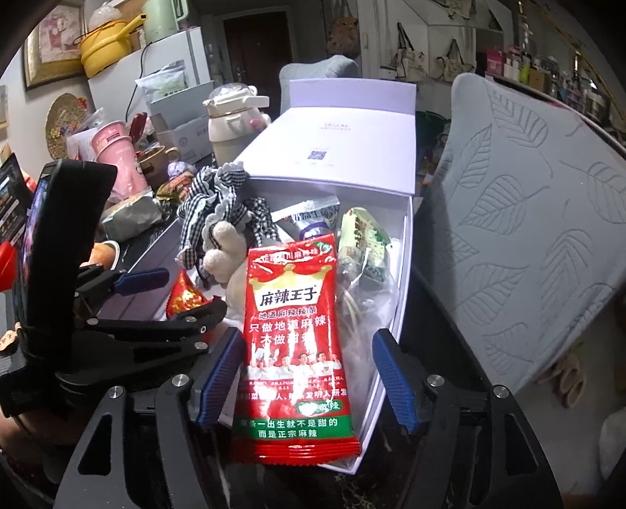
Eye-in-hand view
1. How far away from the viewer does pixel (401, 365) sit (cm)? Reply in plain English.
Seen from the camera, pixel (401, 365) lies at a depth of 8.3 centimetres.
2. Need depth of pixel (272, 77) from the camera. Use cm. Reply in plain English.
From the lens, pixel (272, 77) is about 272.6 centimetres away.
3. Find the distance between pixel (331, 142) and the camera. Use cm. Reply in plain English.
Pixel (331, 142) is at a depth of 27.2 centimetres.
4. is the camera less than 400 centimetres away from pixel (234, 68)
Yes
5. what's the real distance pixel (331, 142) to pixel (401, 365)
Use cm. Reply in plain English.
A straight line from pixel (331, 142) to pixel (401, 365) would be 27.1 centimetres long.
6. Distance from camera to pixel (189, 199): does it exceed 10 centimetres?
Yes
